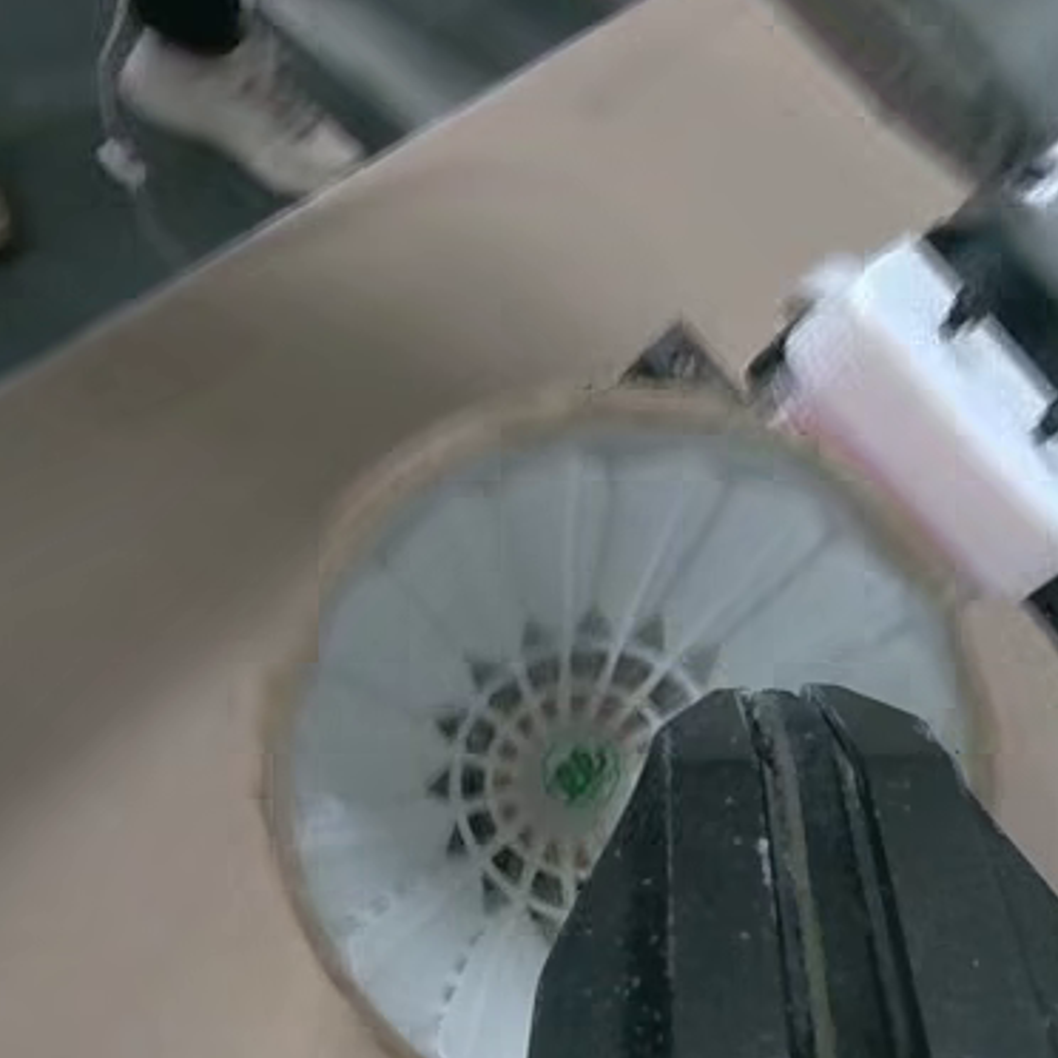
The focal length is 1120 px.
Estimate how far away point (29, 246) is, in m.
1.006
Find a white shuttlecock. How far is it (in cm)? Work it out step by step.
Location: (541, 675)
Edges: (289, 896), (865, 494)
Size in pixels = sqrt((865 - 289)**2 + (896 - 494)**2) = 702 px
Real size ~ 7.5 cm
Distance from the camera = focal length * real size / size in pixels = 1120 * 7.5 / 702 = 12.0 cm
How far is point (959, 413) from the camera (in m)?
0.118
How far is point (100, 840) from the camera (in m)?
0.186
